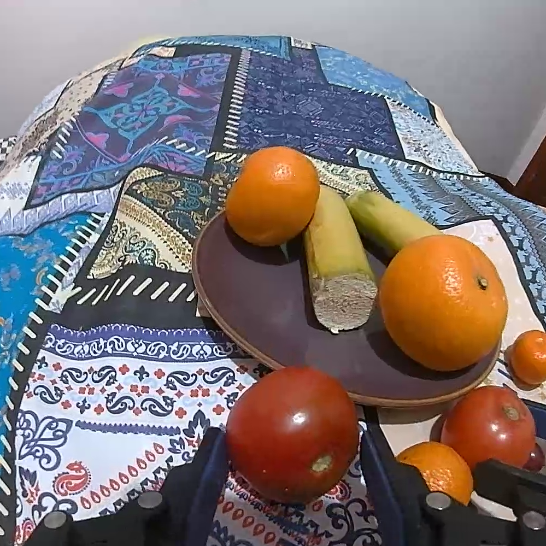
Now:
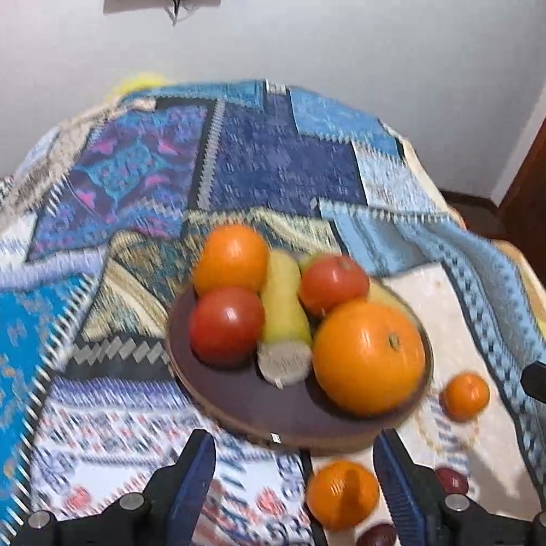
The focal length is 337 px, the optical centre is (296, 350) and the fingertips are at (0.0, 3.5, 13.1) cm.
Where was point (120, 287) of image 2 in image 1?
[135, 220]
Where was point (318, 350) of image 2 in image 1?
[390, 289]
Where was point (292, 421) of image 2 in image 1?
[353, 374]
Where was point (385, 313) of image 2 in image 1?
[468, 250]
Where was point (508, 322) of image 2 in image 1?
out of view
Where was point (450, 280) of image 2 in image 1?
[502, 236]
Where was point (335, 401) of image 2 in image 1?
[406, 352]
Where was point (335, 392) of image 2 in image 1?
[408, 340]
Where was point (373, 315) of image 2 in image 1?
[456, 250]
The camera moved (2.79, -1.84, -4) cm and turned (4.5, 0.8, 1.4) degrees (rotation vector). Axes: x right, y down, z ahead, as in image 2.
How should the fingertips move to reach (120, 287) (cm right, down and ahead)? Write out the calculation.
In image 1: (135, 220)
Lens distortion: too large to triangulate
Depth by eye ≈ 23.9 cm
Right of the camera ≈ -14.0 cm
Down from the camera ≈ -5.0 cm
From the fingertips = (right, down, depth) - fingertips = (-14.0, -5.0, 23.9) - (0.0, 3.5, 13.1) = (-14.0, -8.5, 10.8) cm
Between the fingers? no
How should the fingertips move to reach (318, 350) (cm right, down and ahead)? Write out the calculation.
In image 1: (390, 289)
Lens distortion: small
Without the rotation = (390, 289) rotated by (-4.5, -0.8, -1.4) degrees = (383, 314)
Disparity in x = 383 - 318 = 65 px
Pixels from centre = 383 - 296 = 87 px
Depth = (focal length * move right - pixels from centre * move ahead) / disparity = (337 * 2.79 - 87 * (-4)) / 65 = (940.23 - (-348)) / 65 = 1288.23 / 65 = 19.8 cm
Right of the camera = (x - centre x) * depth / focal length = (318 - 296) * 19.8 / 337 = 1.3 cm
Down from the camera = (y - centre y) * depth / focal length = (350 - 350) * 19.8 / 337 = 0.0 cm
From the fingertips = (right, down, depth) - fingertips = (1.3, 0.0, 19.8) - (0.0, 3.5, 13.1) = (1.3, -3.5, 6.7) cm
Between the fingers? no
